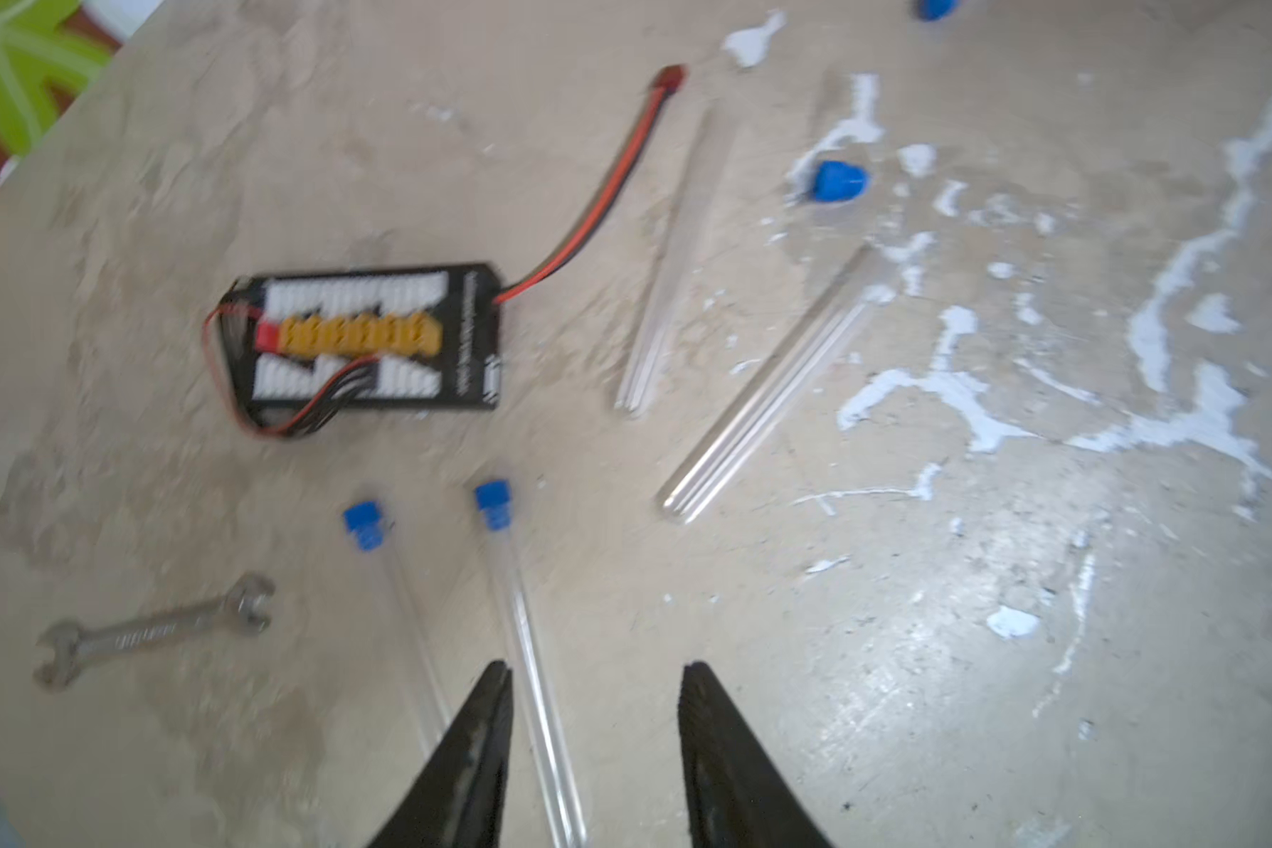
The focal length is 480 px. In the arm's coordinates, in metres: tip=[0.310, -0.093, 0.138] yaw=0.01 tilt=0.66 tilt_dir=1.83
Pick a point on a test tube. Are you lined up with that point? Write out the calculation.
Test tube: pixel (493, 493)
Where the gripper would land if lowered straight down: (651, 587)
Offset right in the picture ≈ -0.071 m
Offset up in the picture ≈ 0.040 m
Picture right, in the arm's axes = (cos(yaw), sin(yaw)) = (cos(0.01), sin(0.01)) = (1.000, 0.010)
Picture up, in the arm's axes = (-sin(yaw), cos(yaw)) = (-0.010, 1.000)
Move = offset right · picture right + offset up · picture up = -0.071 · (1.000, 0.010) + 0.040 · (-0.010, 1.000) = (-0.071, 0.039) m
New position = tip + move = (0.310, -0.093) + (-0.071, 0.039) = (0.239, -0.054) m
Distance to move = √((-0.071)² + 0.039²) = 0.081 m
Lined up (within 0.02 m)? 0.081 ≥ 0.02, so no
